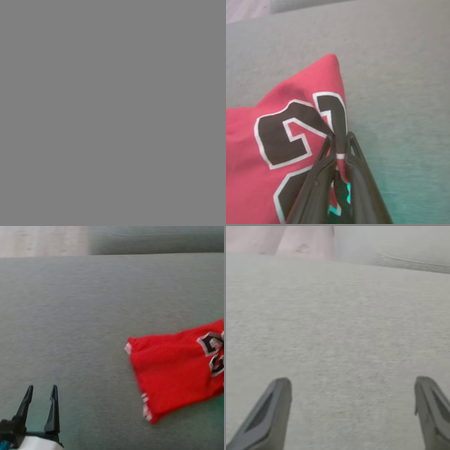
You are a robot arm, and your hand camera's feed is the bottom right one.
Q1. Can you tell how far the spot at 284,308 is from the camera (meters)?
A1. The depth is 0.293 meters.

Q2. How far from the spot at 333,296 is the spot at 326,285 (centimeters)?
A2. Around 2.5 centimeters.

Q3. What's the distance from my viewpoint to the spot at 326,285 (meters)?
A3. I'd estimate 0.344 meters.

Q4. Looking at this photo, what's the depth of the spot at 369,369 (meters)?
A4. Around 0.231 meters.

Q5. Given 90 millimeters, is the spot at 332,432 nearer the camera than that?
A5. No.

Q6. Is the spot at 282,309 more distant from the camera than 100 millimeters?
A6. Yes.

